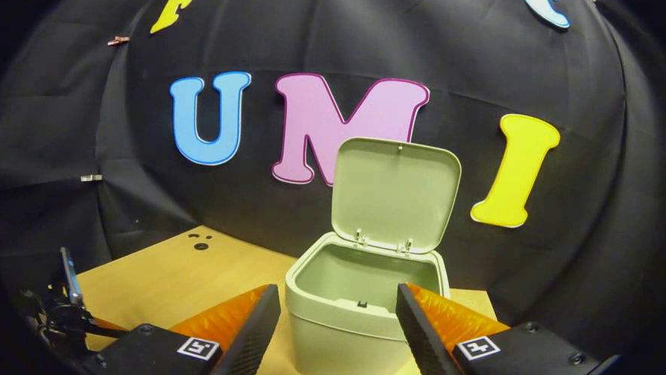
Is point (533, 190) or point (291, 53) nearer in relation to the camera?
point (533, 190)

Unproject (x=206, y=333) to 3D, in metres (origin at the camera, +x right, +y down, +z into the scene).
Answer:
(-0.057, 0.074, 0.079)

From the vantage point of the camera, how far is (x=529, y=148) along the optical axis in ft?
1.26

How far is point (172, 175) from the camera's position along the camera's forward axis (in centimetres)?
74.4

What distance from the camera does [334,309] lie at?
0.23 meters

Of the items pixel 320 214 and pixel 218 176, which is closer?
pixel 320 214

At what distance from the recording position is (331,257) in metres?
0.42

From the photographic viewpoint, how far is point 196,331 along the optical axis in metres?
0.08

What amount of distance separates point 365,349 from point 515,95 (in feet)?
1.89

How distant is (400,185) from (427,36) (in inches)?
14.93

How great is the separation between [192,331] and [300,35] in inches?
24.73

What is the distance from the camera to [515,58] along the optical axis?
1.107ft

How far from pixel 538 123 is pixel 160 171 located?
116.4 centimetres

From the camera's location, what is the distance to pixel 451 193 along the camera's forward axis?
0.32 meters

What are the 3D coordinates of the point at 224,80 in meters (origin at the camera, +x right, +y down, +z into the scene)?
(-0.293, -0.325, 0.544)

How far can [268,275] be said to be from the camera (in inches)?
25.21

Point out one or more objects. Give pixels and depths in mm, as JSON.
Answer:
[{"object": "lid", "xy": [397, 193], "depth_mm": 355}, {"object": "garbage bin", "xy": [360, 315], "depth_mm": 217}, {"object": "desktop", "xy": [178, 277], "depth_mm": 537}]

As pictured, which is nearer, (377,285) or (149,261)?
(377,285)
